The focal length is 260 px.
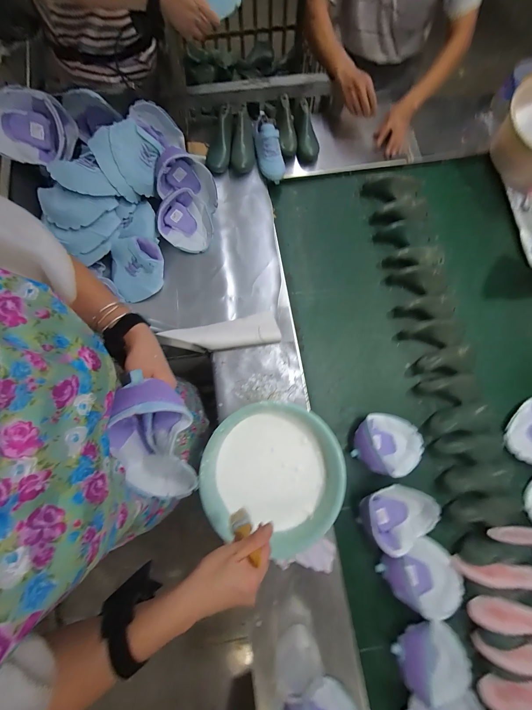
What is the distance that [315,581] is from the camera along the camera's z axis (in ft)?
2.08

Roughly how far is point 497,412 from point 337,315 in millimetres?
531

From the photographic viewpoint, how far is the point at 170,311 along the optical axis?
729mm

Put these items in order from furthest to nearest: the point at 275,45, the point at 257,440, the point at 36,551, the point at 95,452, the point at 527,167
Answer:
the point at 275,45 → the point at 527,167 → the point at 257,440 → the point at 95,452 → the point at 36,551

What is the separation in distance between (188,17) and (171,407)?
855mm

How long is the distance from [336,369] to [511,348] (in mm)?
586

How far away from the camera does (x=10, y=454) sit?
17.8 centimetres

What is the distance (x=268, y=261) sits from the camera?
77.4 centimetres

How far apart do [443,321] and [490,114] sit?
0.86m

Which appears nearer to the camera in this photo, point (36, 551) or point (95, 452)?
point (36, 551)

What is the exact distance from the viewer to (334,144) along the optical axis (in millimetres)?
862

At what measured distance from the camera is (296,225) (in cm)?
83.9

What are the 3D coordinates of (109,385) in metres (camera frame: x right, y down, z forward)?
(-0.166, 0.032, 0.272)

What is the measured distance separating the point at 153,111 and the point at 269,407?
0.83 metres

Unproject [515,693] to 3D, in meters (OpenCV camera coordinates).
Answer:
(0.562, 0.761, 0.578)

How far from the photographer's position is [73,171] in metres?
0.61

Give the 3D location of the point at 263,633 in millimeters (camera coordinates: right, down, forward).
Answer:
(-7, 653, 603)

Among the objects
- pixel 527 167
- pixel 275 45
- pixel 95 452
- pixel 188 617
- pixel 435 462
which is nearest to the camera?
pixel 95 452

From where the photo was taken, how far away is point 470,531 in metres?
0.65

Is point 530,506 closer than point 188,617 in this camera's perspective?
No

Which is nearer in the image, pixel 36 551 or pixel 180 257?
pixel 36 551

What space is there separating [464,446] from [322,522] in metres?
0.42

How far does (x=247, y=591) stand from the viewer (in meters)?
0.32
